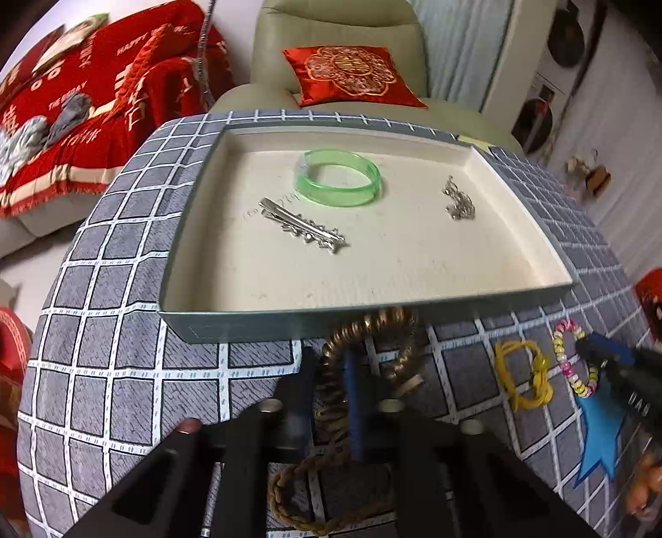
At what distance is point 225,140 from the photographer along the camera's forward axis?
225 millimetres

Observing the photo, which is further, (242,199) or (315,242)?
(242,199)

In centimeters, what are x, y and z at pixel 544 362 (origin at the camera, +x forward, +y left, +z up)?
(12.8, -14.5, -6.0)

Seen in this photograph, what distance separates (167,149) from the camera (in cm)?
25.3

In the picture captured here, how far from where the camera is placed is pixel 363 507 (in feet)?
0.278

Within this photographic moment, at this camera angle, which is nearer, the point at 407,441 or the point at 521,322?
the point at 407,441

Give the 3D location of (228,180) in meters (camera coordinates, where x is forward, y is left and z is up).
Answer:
(0.213, 0.090, 0.079)

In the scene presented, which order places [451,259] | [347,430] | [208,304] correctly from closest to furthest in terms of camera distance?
[347,430], [208,304], [451,259]

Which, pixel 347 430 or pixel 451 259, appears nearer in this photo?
pixel 347 430

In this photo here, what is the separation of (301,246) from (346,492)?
0.478 feet

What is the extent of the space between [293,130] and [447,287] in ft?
0.678

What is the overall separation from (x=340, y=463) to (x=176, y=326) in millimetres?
101

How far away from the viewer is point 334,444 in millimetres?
104

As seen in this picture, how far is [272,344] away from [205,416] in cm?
5.3

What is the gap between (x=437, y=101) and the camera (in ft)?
2.736

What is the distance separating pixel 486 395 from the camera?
124mm

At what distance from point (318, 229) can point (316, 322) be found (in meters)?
0.078

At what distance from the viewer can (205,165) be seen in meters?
0.178

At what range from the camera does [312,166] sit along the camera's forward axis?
9.10 inches

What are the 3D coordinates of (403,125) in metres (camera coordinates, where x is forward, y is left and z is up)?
(0.367, -0.114, 0.230)

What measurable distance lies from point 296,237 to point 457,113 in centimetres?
91.9

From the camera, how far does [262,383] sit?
119mm

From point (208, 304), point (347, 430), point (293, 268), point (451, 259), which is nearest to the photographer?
point (347, 430)
